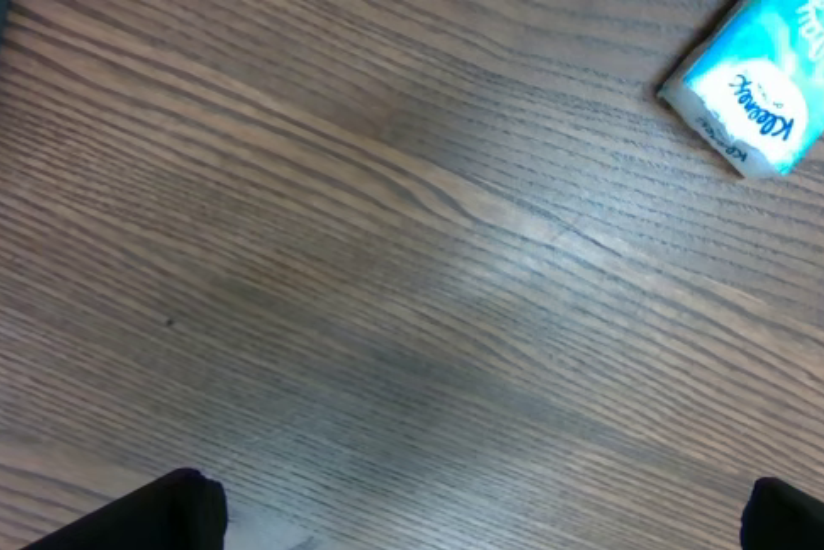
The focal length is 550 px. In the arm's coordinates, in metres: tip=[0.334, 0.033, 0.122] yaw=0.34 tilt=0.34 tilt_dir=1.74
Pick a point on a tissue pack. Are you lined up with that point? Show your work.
Tissue pack: at (779, 70)
Where the gripper would land: (456, 351)
Offset right in the image ≈ 0.109 m
Offset up in the image ≈ 0.104 m
Image right, in the arm's axes = (cos(yaw), sin(yaw)) = (cos(0.34), sin(0.34)) = (0.943, 0.333)
Image up, in the arm's axes = (-sin(yaw), cos(yaw)) = (-0.333, 0.943)
Move = offset right * image right + offset up * image up = 0.109 * (0.943, 0.333) + 0.104 * (-0.333, 0.943) = (0.068, 0.134) m
Target = tip + move = (0.334, 0.033) + (0.068, 0.134) = (0.402, 0.167) m
Distance to move = sqrt(0.068^2 + 0.134^2) = 0.150 m
Lined up (within 0.02 m)? 0.150 >= 0.02, so no
